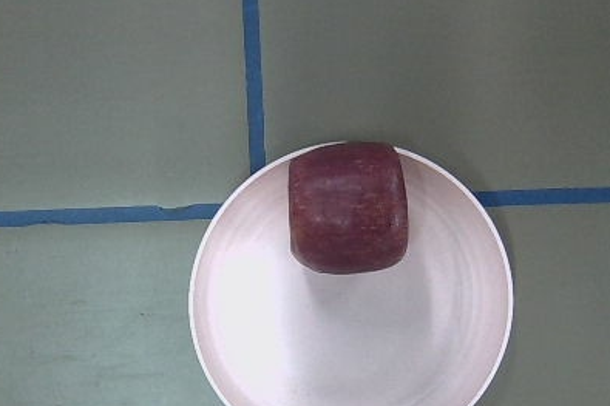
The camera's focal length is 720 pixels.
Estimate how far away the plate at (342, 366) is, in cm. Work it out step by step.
True span ≈ 19.6 cm
Edges: (189, 303), (511, 303)
Span in the image = 511 − 189 = 322 px
Distance from the camera = focal length × true span ÷ span in the image = 720 × 19.6 ÷ 322 = 43.8 cm
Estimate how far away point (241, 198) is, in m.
0.43
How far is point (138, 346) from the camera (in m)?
0.47
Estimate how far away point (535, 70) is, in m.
0.44
